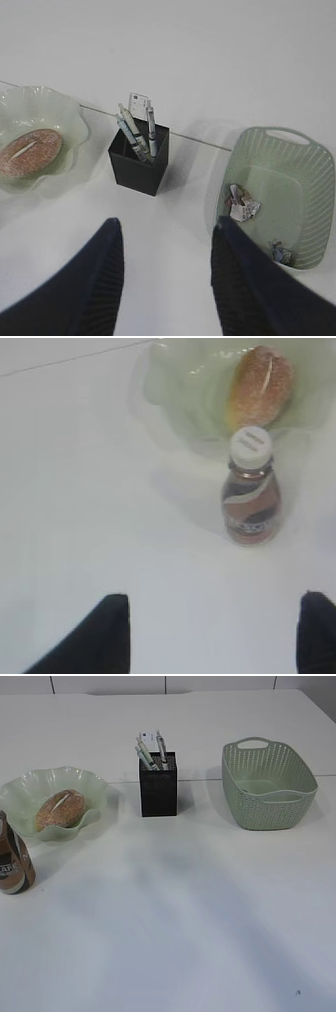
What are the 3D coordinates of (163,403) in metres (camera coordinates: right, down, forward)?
(-0.005, -0.116, 0.547)

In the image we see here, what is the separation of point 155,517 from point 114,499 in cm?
5.5

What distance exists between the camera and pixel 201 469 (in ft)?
1.82

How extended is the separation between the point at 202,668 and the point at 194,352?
372 mm

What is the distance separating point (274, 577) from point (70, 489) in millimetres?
254

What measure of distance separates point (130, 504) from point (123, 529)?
31 millimetres

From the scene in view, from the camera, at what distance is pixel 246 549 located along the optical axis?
50.4 cm

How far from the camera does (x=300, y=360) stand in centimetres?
56.7

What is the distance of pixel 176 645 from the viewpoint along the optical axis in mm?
475

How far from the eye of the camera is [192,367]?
0.60m

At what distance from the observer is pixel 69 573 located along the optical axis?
20.77 inches

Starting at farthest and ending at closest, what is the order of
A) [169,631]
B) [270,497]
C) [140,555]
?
1. [140,555]
2. [169,631]
3. [270,497]

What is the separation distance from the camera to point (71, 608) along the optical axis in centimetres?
51.1

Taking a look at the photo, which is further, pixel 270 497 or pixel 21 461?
pixel 21 461

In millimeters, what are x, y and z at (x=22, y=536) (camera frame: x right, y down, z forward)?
(-161, 34, 556)

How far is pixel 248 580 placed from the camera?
1.607 feet

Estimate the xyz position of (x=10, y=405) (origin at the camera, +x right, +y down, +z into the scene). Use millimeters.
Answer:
(-201, -129, 641)

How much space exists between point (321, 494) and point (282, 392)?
0.397 feet

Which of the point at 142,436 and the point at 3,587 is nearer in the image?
the point at 3,587

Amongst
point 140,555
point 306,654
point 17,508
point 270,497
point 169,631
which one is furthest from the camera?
point 17,508

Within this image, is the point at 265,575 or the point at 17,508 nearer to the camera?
the point at 265,575

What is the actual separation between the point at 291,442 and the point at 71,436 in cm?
26.6

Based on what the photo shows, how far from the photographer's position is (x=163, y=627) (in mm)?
485
